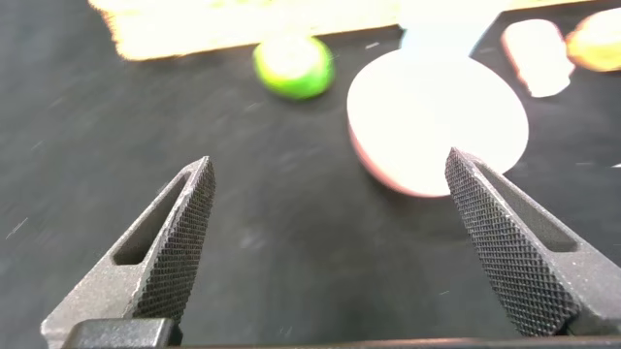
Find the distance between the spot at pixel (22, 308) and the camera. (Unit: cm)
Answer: Around 24 centimetres.
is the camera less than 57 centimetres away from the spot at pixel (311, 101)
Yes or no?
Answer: Yes.
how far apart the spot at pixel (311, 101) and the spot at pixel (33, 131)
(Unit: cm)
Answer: Around 29 centimetres.
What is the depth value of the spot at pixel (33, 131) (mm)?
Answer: Around 319 millimetres.
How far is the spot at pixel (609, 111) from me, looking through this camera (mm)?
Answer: Around 390 millimetres.
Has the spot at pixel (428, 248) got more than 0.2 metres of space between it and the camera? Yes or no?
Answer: Yes.
